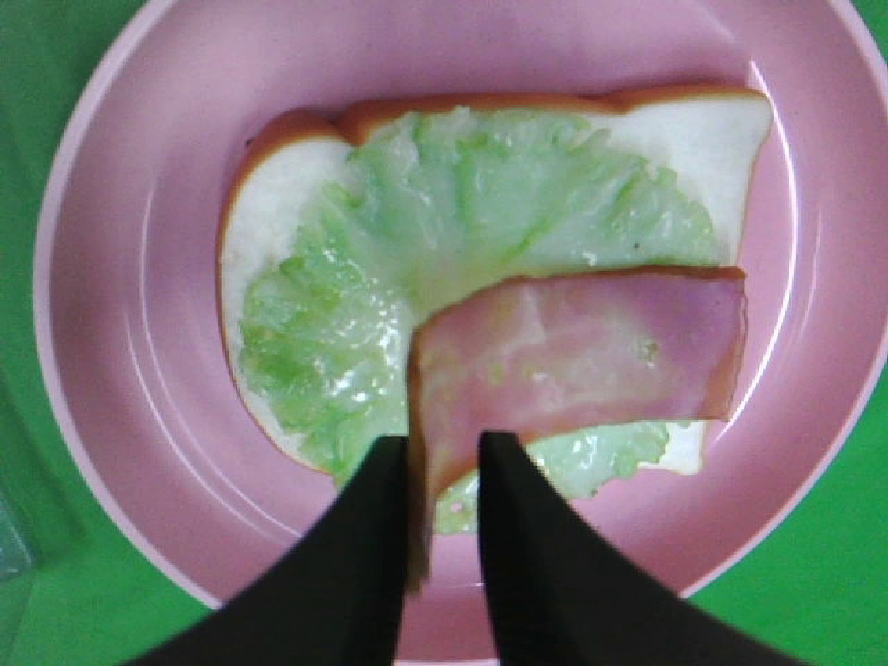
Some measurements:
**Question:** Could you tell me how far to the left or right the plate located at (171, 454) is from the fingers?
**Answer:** Maybe 6.8 cm left.

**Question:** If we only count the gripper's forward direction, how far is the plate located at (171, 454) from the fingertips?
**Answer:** Looks like 5.0 cm.

